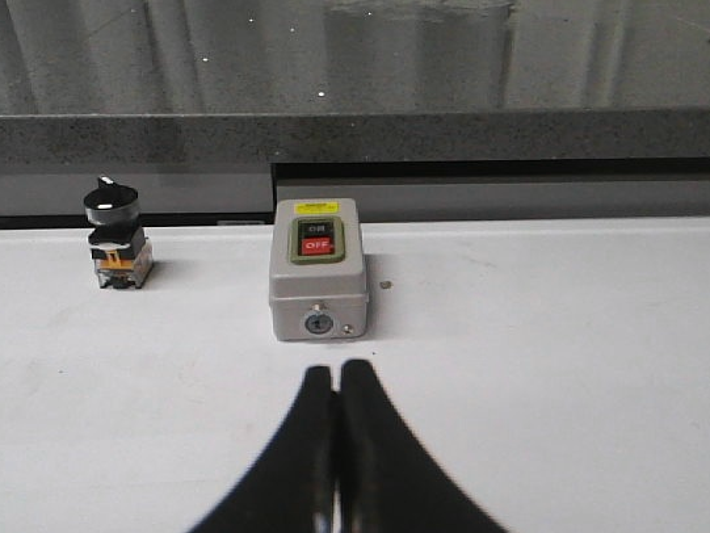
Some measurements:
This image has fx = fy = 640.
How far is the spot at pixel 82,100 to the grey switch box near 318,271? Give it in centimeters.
Measured in 3D, the distance from the spot at pixel 82,100 to the grey switch box near 318,271 is 26.2 cm.
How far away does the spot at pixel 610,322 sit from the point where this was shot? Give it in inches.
The z-distance from the camera to the spot at pixel 610,322 is 16.3 in.
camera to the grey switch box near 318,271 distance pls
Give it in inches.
From the lens, the grey switch box near 318,271 is about 14.8 in away.
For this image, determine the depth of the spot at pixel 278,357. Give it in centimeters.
The depth of the spot at pixel 278,357 is 38.5 cm.
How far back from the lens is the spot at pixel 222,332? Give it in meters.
From the viewpoint of this photo, the spot at pixel 222,332 is 0.406 m away.
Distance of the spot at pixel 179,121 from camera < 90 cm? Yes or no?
yes
